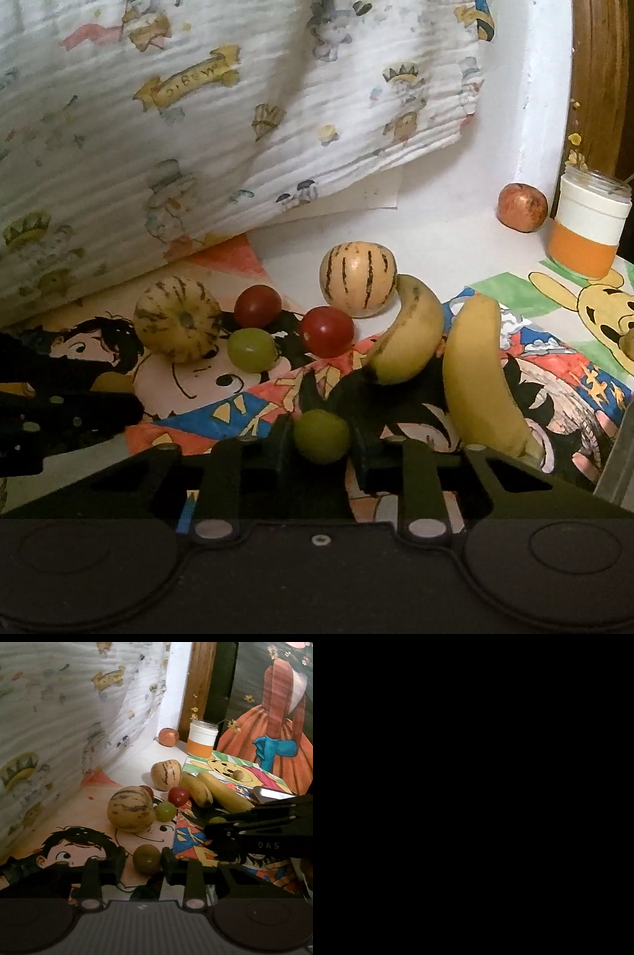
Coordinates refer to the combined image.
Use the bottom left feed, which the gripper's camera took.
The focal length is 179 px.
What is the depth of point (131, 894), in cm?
14.0
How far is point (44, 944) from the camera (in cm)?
3.5
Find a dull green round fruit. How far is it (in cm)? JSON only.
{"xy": [147, 858], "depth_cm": 14.8}
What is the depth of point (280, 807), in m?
0.164
